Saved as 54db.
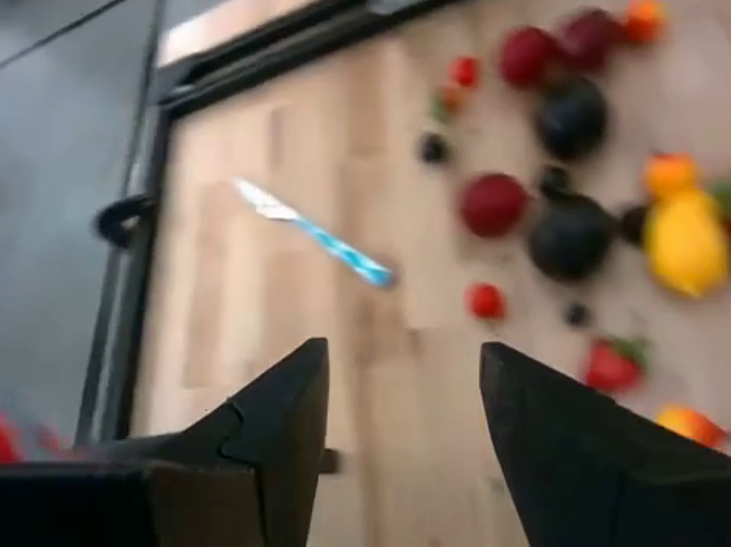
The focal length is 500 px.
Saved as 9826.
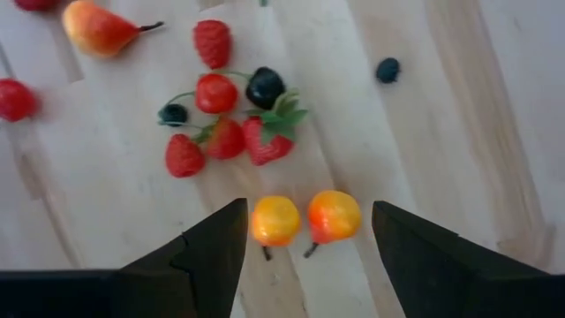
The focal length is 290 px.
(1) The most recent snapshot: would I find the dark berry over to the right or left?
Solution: right
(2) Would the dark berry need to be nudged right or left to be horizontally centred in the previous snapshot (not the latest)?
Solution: left
